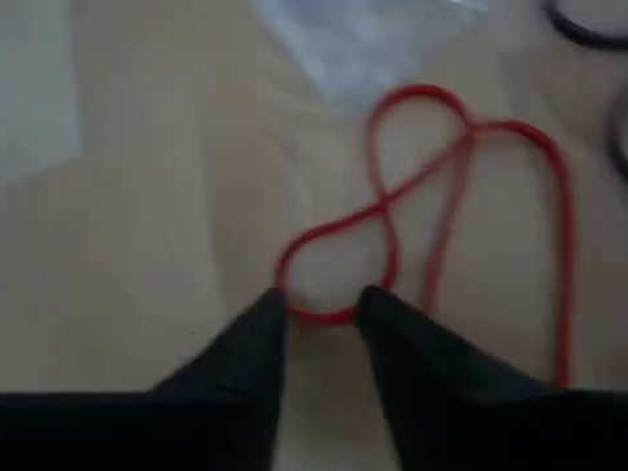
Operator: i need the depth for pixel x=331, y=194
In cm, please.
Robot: Estimated at 9.2 centimetres.
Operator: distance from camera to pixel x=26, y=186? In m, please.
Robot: I'd say 0.110 metres.
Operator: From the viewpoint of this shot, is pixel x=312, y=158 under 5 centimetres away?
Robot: no
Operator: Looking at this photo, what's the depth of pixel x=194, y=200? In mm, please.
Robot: It's 97 millimetres away.
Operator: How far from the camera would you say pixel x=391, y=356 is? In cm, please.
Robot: Pixel x=391, y=356 sits about 8.4 centimetres away.
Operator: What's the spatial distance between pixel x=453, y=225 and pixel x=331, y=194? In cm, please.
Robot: Somewhere around 2.5 centimetres.
